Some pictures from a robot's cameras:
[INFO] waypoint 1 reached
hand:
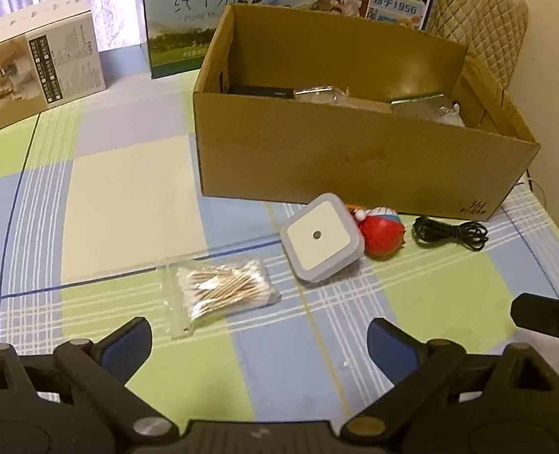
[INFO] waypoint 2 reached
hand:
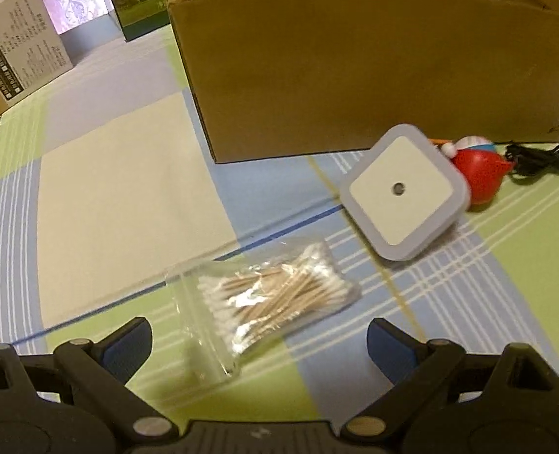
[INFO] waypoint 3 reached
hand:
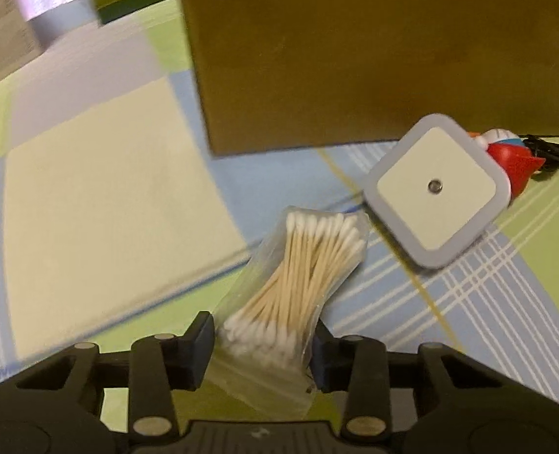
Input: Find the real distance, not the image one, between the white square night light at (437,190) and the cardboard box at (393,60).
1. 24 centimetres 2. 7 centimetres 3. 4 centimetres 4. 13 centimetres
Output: 2. 7 centimetres
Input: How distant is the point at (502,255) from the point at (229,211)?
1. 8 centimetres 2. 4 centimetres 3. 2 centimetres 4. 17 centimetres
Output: 4. 17 centimetres
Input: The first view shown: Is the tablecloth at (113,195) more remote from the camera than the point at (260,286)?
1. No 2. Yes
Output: 2. Yes
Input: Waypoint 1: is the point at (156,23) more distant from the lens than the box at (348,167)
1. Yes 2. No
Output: 1. Yes
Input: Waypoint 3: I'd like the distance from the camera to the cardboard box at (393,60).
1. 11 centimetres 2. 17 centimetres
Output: 2. 17 centimetres
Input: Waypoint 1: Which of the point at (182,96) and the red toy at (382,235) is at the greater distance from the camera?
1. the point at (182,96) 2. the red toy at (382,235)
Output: 1. the point at (182,96)
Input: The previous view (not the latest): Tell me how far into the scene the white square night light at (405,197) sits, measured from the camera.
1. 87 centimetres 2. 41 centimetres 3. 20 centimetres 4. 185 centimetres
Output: 3. 20 centimetres
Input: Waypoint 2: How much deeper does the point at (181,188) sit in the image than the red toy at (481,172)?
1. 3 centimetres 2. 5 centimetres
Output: 2. 5 centimetres
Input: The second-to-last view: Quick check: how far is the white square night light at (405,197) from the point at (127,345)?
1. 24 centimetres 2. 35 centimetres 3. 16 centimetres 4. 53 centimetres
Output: 3. 16 centimetres
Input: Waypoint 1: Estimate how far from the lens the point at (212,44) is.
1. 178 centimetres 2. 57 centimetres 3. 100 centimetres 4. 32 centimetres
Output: 4. 32 centimetres
